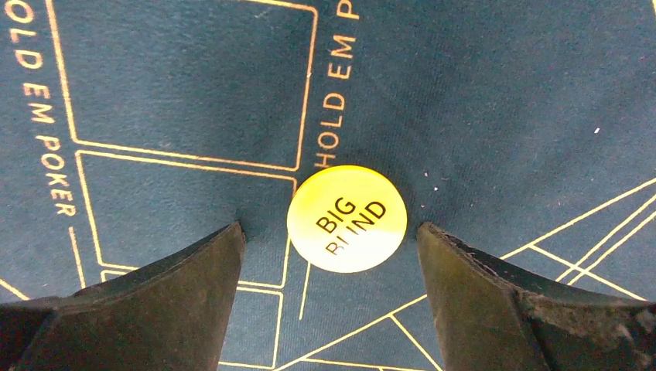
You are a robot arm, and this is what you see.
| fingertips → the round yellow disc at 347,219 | 0.5 inches |
